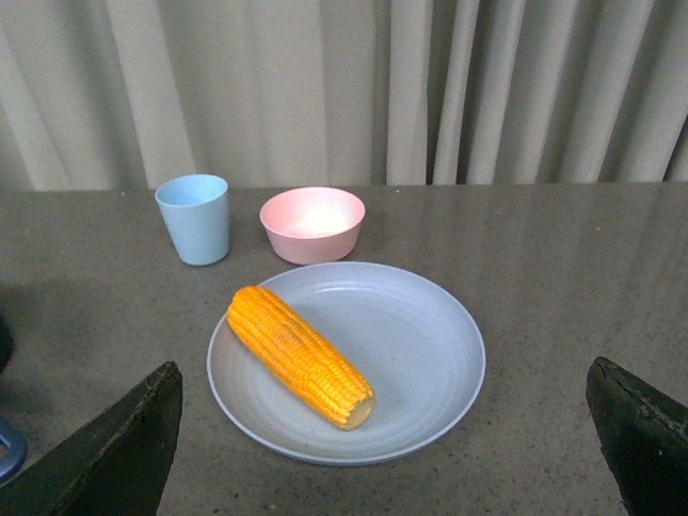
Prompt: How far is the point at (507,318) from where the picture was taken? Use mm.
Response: 476mm, roughly.

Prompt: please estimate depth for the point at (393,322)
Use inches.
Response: Close to 18.2in.

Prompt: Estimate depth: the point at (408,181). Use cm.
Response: I'd say 71.9cm.

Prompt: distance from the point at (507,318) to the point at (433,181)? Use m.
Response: About 0.312m, straight-line.

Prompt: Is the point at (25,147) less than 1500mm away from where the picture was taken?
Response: yes

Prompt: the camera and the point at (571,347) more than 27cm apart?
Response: yes

